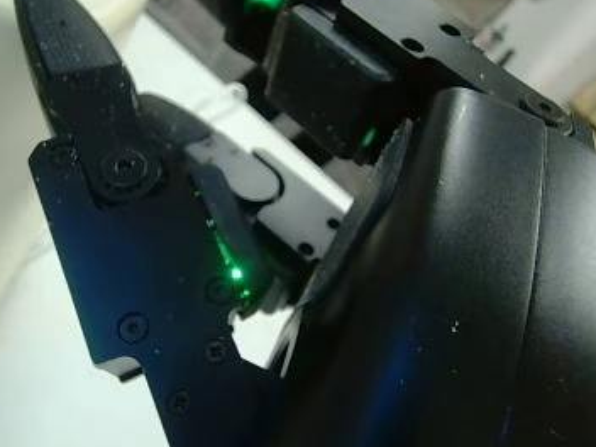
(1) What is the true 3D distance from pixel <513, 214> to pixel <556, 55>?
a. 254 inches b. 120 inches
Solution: b
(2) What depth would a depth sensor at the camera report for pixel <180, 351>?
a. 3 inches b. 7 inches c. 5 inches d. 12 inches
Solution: a
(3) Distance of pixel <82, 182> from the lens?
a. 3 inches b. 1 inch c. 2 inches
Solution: a
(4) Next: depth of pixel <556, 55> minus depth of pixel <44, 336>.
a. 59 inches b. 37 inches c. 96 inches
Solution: c
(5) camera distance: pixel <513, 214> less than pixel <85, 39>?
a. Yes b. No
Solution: a
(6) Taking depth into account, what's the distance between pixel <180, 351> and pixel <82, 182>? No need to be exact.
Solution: 1 inch
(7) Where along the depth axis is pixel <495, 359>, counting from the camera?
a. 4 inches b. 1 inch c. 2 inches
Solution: c
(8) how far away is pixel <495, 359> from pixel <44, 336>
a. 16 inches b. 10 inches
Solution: b
